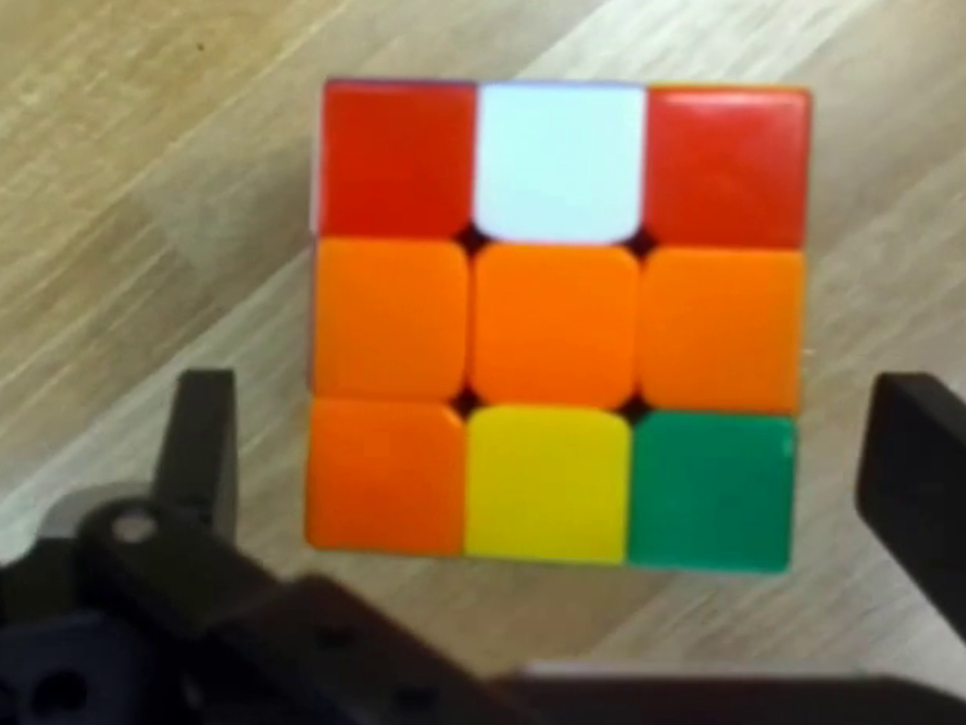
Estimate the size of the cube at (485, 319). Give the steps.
Actual size ≈ 5.7 cm
Endpoints: (312, 314), (799, 330)
Apparent size = √((799 - 312)² + (330 - 314)²) = 487 px
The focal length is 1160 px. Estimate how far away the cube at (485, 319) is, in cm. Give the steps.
Distance from the camera = focal length · actual size / apparent size = 1160 · 5.7 / 487 = 13.6 cm
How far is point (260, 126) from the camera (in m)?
0.194
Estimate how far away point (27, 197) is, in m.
0.197
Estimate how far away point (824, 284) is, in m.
0.188
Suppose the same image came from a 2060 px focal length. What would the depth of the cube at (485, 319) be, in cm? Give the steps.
Distance from the camera = focal length · actual size / apparent size = 2060 · 5.7 / 487 = 24.1 cm
